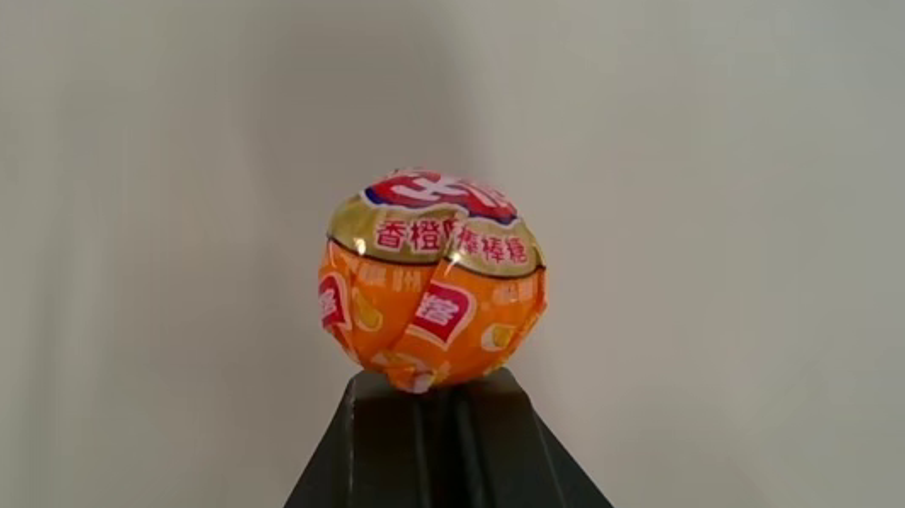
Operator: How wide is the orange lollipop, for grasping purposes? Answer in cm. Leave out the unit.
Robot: 2.8
